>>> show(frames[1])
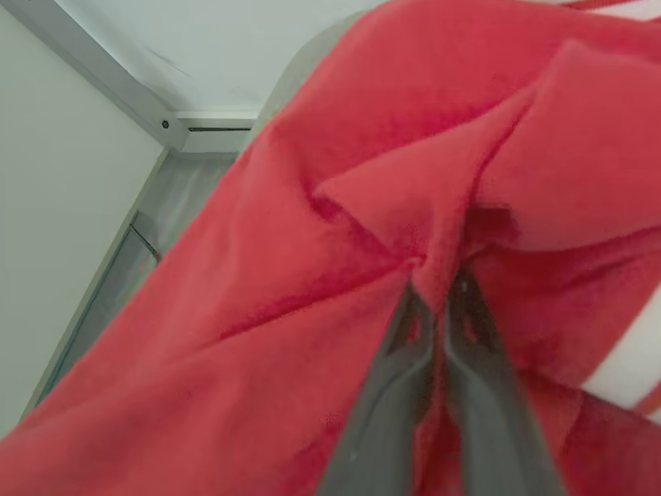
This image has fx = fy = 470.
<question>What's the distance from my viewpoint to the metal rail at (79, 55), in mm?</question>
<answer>650 millimetres</answer>
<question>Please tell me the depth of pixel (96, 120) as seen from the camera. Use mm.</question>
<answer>700 millimetres</answer>
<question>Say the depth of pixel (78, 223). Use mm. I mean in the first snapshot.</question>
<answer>718 millimetres</answer>
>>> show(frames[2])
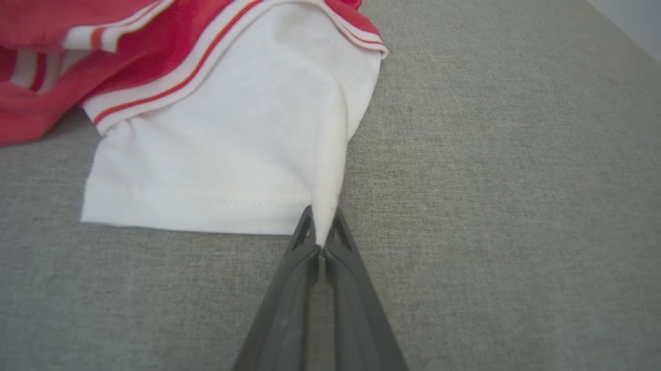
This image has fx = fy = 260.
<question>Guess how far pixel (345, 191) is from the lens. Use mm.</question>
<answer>107 millimetres</answer>
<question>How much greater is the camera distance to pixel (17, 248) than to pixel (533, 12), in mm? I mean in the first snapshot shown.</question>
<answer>535 millimetres</answer>
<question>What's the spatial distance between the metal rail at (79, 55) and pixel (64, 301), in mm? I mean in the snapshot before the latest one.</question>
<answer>332 millimetres</answer>
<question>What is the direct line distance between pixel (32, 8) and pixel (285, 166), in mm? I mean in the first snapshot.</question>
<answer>622 millimetres</answer>
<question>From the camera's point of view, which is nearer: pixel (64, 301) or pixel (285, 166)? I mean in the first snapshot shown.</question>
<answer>pixel (285, 166)</answer>
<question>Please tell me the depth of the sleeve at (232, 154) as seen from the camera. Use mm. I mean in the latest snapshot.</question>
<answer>106 millimetres</answer>
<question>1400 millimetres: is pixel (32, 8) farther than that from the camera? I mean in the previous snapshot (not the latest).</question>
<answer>no</answer>
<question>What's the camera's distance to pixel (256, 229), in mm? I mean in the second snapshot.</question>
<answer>97 millimetres</answer>
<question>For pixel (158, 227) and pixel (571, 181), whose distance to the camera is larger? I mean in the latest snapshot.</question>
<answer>pixel (571, 181)</answer>
